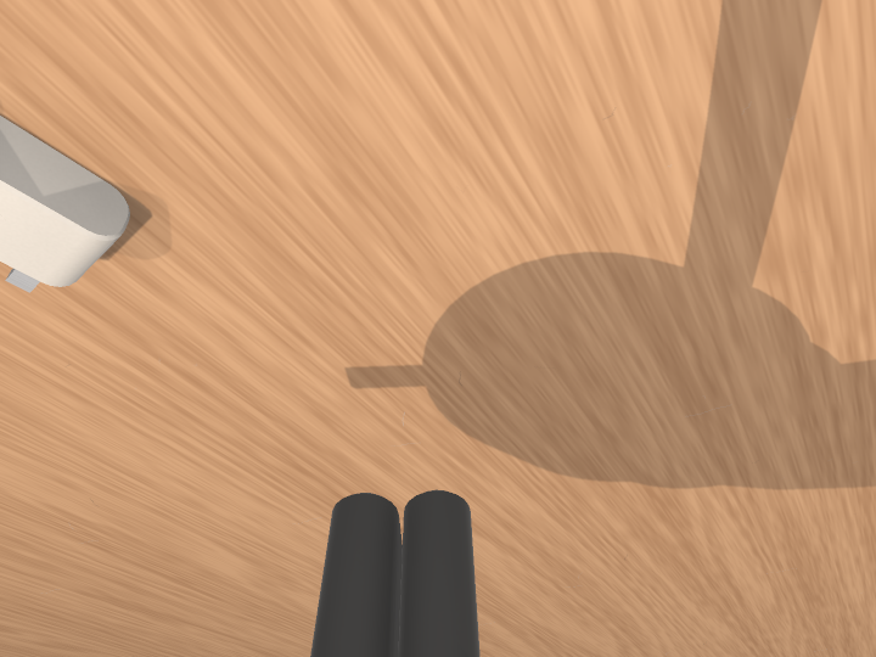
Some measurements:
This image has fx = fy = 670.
- Which is closer, the spot at pixel <78, 307> or the plug at <51, 213>, to the gripper fingertips?
= plug at <51, 213>
- How far forward must the end effector still travel before its fingertips draw even with the spot at pixel <579, 86>, in inches? Just the number.
= 2.3
- What's the distance between the gripper's fingertips and the spot at pixel <521, 501>, in inches? Just the number.
= 6.8
- do i go right to grab the spot at pixel <579, 86>? Answer yes or no.
= Yes.
